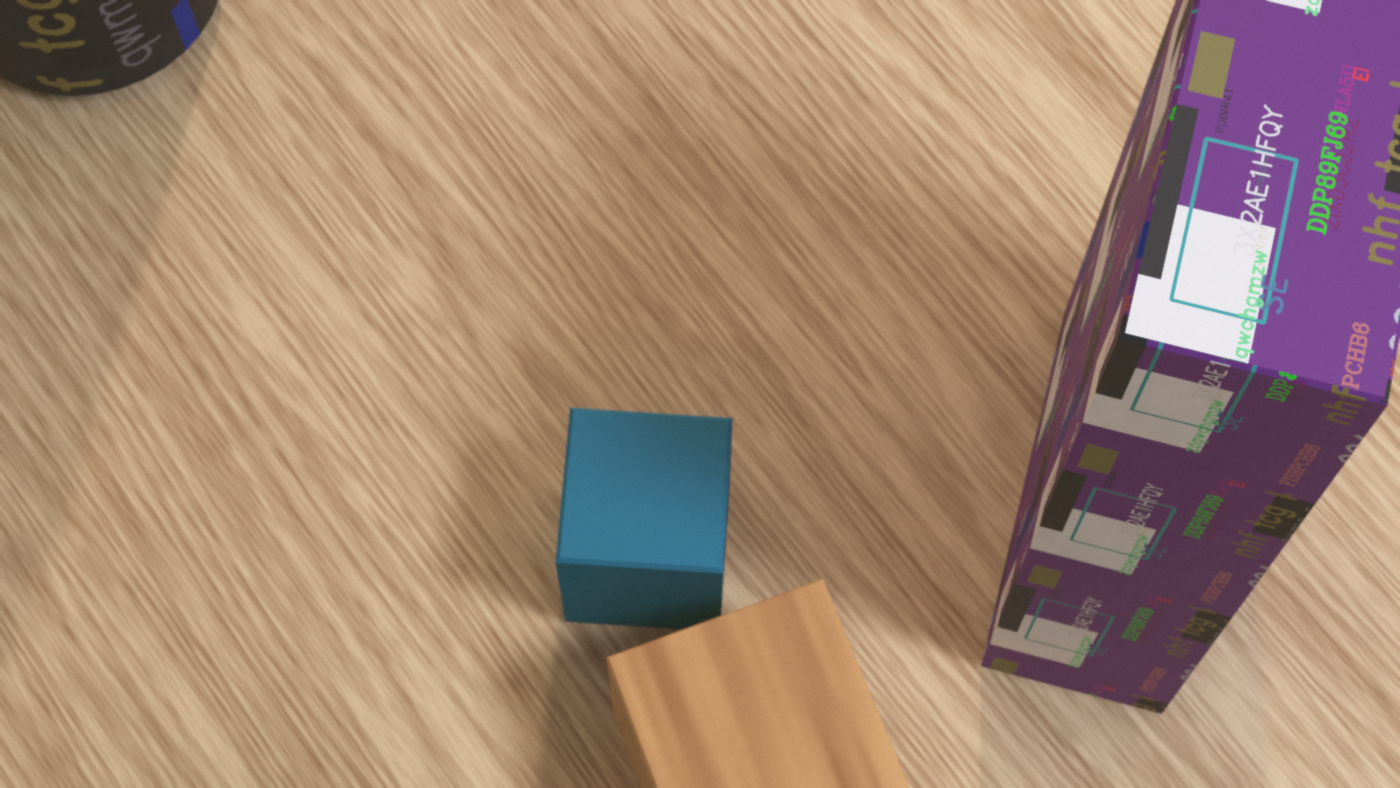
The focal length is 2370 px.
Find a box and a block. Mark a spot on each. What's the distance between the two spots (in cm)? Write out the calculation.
Box: pixel (1211, 344), depth ≈ 34.8 cm
Block: pixel (643, 518), depth ≈ 48.2 cm
Difference across the image ≈ 9.2 cm
Depth difference = 48.2 − 34.8 = 13.4 cm
Distance = √(difference across the image² + depth difference²) = √(9.2² + 13.4²) = 16.3 cm
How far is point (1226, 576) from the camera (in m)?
0.425
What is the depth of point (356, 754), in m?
0.508
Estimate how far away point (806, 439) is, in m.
0.535
